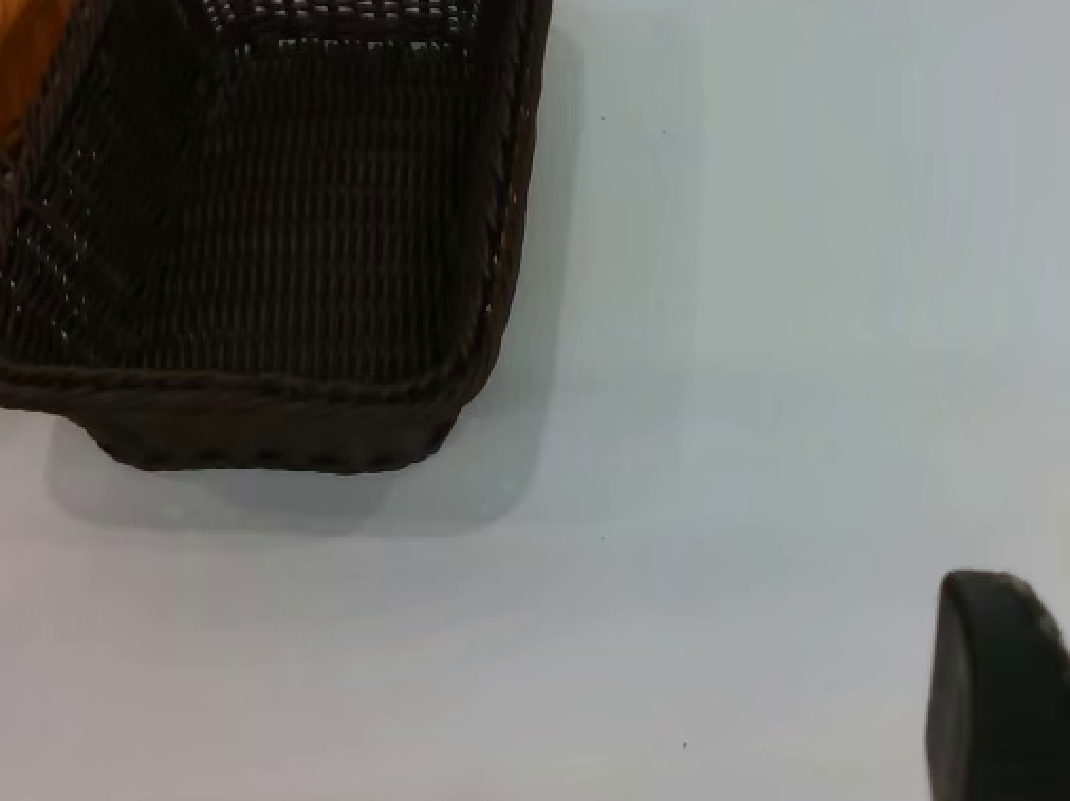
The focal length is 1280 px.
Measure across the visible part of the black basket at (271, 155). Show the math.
Physical span ≈ 20.6 cm
Edges: (18, 133), (526, 196)
Span in pixels = √((526 − 18)² + (196 − 133)²) = 512 px
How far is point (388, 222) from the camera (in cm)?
60.6
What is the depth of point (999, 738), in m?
0.10
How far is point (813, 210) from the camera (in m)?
0.61
